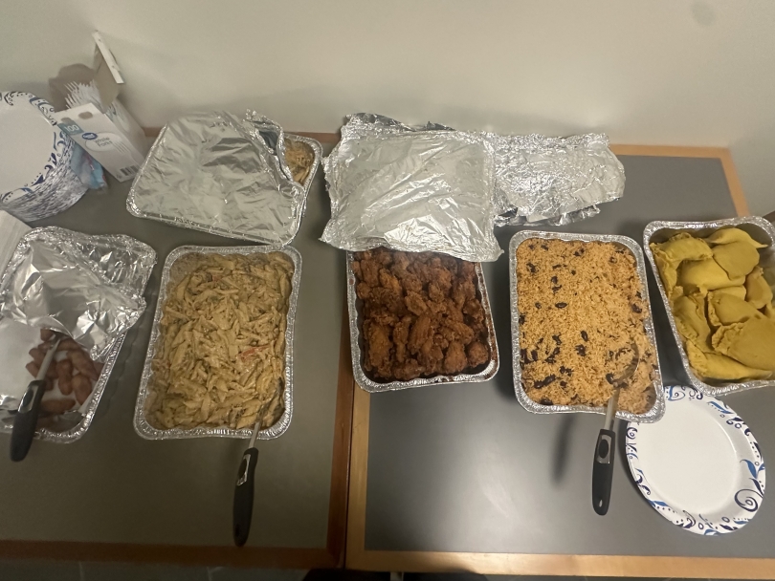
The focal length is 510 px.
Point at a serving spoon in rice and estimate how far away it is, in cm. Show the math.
Pixel: (609, 435)
Edge pixels: (596, 511), (631, 337)
Size in the image = √((631 - 596)² + (511 - 337)²) = 177 px
Real size ≈ 26.3 cm
Distance = focal length × real size / size in the image = 510 × 26.3 / 177 = 75.8 cm
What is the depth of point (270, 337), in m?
0.844
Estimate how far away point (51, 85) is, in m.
0.881
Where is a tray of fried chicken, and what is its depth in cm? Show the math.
Pixel: (418, 320)
Edge pixels: (347, 284), (497, 360)
Size in the image = √((497 - 347)² + (360 - 284)²) = 168 px
Real size ≈ 27.7 cm
Distance = focal length × real size / size in the image = 510 × 27.7 / 168 = 84.1 cm
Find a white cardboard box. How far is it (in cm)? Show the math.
Pixel: (94, 122)
Edge pixels: (78, 65), (128, 178)
Size in the image = √((128 - 78)² + (178 - 65)²) = 124 px
Real size ≈ 21.1 cm
Distance = focal length × real size / size in the image = 510 × 21.1 / 124 = 86.8 cm
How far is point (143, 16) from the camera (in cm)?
79.8
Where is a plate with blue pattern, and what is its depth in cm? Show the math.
Pixel: (697, 463)
Edge pixels: (665, 389), (743, 525)
Size in the image = √((743 - 665)² + (525 - 389)²) = 157 px
Real size ≈ 25.8 cm
Distance = focal length × real size / size in the image = 510 × 25.8 / 157 = 83.8 cm
